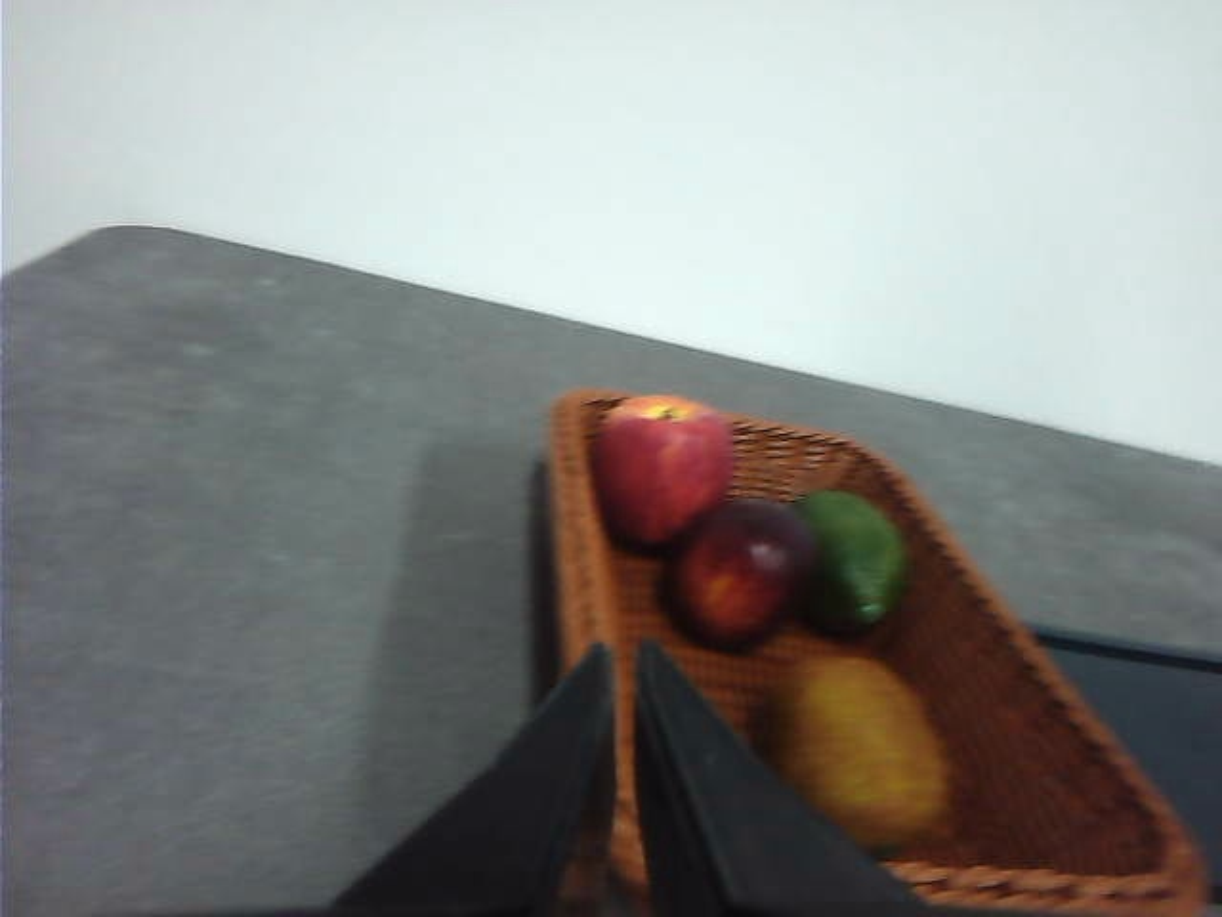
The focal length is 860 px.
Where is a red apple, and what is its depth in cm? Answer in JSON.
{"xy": [661, 467], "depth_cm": 39.3}
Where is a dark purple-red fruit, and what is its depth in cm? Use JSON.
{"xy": [739, 568], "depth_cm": 35.2}
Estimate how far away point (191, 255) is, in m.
0.640
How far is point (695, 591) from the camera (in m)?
0.360
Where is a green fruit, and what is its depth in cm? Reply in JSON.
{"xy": [852, 556], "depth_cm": 38.5}
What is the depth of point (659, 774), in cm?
9.6
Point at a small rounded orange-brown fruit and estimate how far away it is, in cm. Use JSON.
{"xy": [862, 747], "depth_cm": 28.2}
